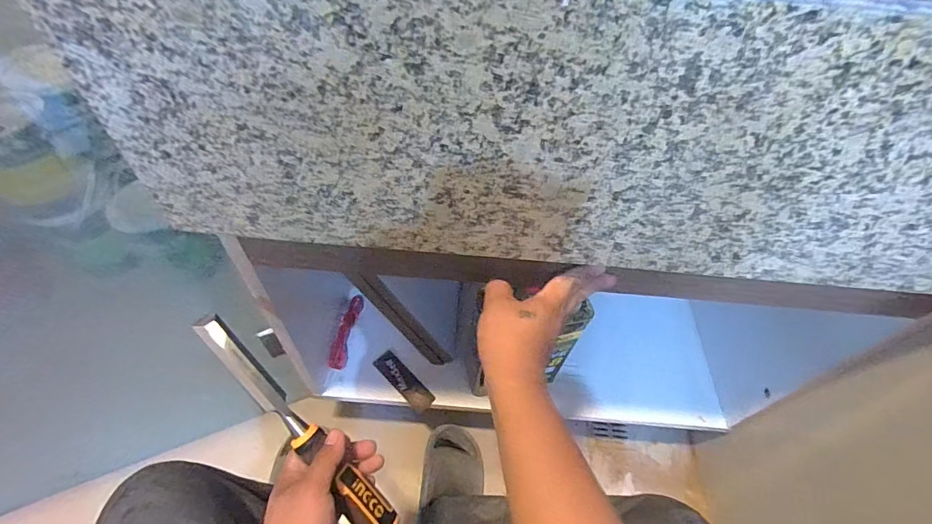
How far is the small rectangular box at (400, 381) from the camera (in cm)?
84.5
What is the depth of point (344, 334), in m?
0.869
